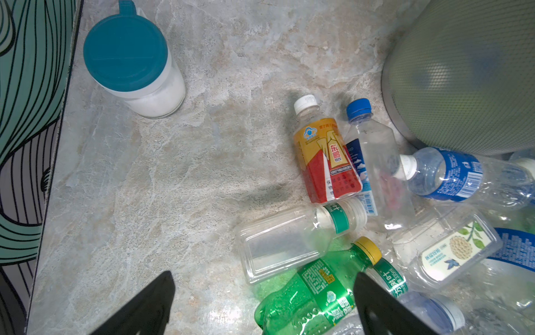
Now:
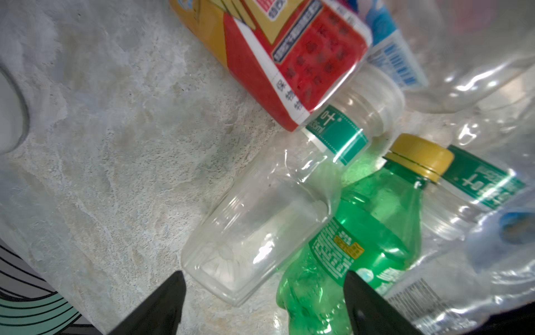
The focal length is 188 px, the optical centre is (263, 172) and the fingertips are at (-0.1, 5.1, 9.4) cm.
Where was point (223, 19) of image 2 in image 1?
[318, 150]
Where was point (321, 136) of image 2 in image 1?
[331, 214]
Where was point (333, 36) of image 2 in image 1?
[351, 179]
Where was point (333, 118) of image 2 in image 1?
[338, 209]
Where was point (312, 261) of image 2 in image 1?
[299, 283]
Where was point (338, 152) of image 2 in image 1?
[337, 226]
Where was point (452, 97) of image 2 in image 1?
[384, 226]
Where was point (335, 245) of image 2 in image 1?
[319, 274]
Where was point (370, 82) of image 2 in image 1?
[356, 203]
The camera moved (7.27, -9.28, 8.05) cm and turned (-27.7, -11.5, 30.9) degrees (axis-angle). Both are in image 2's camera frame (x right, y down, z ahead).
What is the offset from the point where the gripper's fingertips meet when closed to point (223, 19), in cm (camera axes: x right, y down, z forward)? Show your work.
Match in image 1: (318, 150)
Lens distortion: small
With the camera's turn undone = (318, 150) rotated by (27.7, 11.5, -30.9) degrees = (325, -9)
Disparity in x = 325 - 223 = 102 px
Pixels from centre = 325 - 263 = 62 px
Depth = (focal length * move right - pixels from centre * move ahead) / disparity = (188 * 7.27 - 62 * 8.05) / 102 = (1366.76 - 499.1) / 102 = 867.66 / 102 = 8.5 cm
Right of the camera: about -1.8 cm
Down from the camera: about -6.5 cm
From the fingertips = (right, down, depth) - fingertips = (-1.8, -6.5, 8.5) - (-0.1, 5.1, 9.4) = (-1.7, -11.6, -0.9) cm
Between the fingers? no
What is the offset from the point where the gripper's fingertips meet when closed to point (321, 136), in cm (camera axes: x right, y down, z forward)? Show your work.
Match in image 1: (331, 214)
Lens distortion: small, but non-square pixels can throw off triangulation
Depth by eye: about 10.8 cm
Right of the camera: about 3.3 cm
Down from the camera: about -1.9 cm
From the fingertips = (right, down, depth) - fingertips = (3.3, -1.9, 10.8) - (-0.1, 5.1, 9.4) = (3.4, -7.0, 1.4) cm
Between the fingers? no
